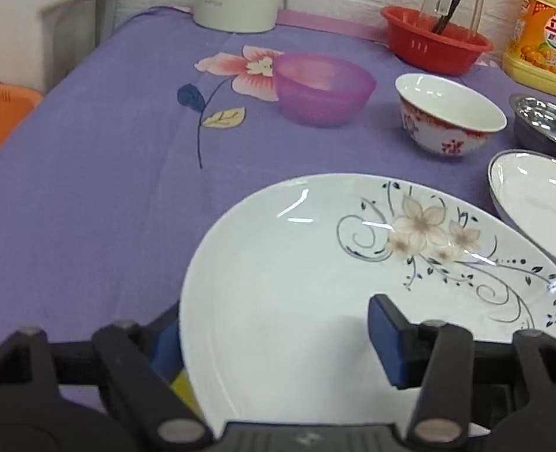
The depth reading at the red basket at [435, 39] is 54.1 cm.
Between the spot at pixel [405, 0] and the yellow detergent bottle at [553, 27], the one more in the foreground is the yellow detergent bottle at [553, 27].
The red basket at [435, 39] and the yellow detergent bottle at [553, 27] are 26.6 cm apart.
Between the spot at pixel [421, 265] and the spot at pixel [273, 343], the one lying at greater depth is the spot at pixel [421, 265].
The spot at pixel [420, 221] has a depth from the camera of 20.3 cm.
